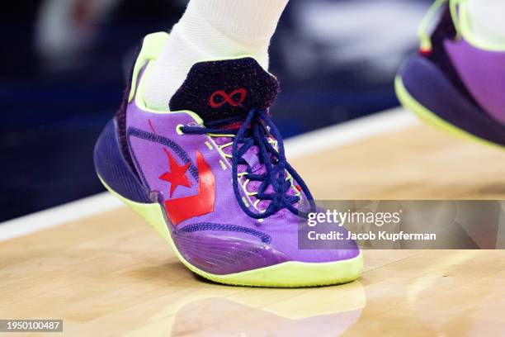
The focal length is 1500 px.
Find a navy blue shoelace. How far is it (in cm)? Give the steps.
Location: (266, 157)
Endpoints: (238, 129), (303, 216)
Size in pixels = sqrt((303 - 238)^2 + (216 - 129)^2) = 109 px
True size: about 10.8 cm
Depth = focal length * true size / size in pixels = 1500 * 10.8 / 109 = 148.6 cm
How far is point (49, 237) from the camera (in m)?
1.731
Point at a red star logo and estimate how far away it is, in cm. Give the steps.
Location: (175, 174)
Endpoints: (166, 148), (178, 185)
Size in pixels = sqrt((178 - 166)^2 + (185 - 148)^2) = 39 px
True size: about 4.0 cm
Depth = focal length * true size / size in pixels = 1500 * 4.0 / 39 = 153.8 cm
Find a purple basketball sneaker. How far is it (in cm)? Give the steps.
Location: (218, 177)
Endpoints: (131, 75), (309, 286)
Size in pixels = sqrt((309 - 131)^2 + (286 - 75)^2) = 276 px
True size: about 27.5 cm
Depth = focal length * true size / size in pixels = 1500 * 27.5 / 276 = 149.5 cm
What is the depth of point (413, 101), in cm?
196.4
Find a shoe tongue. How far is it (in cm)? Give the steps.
Location: (225, 89)
Endpoints: (172, 97), (278, 82)
Size in pixels = sqrt((278 - 172)^2 + (97 - 82)^2) = 107 px
True size: about 10.7 cm
Depth = focal length * true size / size in pixels = 1500 * 10.7 / 107 = 150.0 cm
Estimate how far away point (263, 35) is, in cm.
148.8
